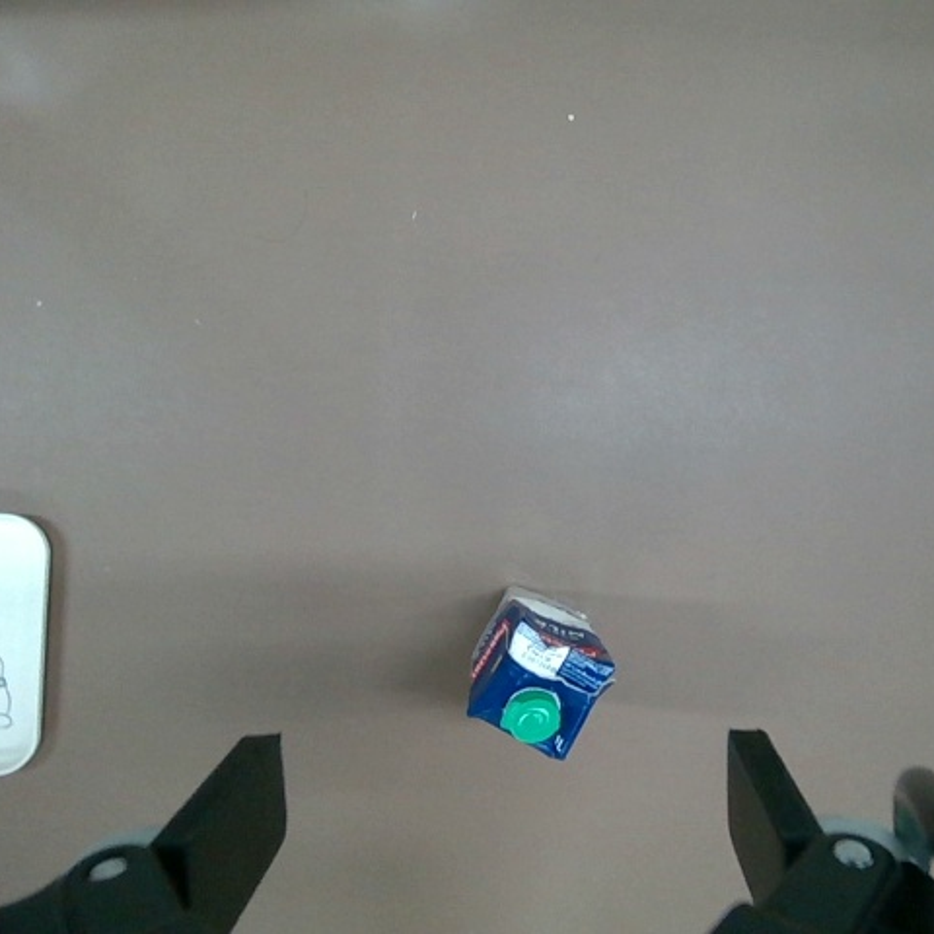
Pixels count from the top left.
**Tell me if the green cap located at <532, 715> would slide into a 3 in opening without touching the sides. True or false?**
True

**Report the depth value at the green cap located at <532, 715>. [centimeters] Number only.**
43.8

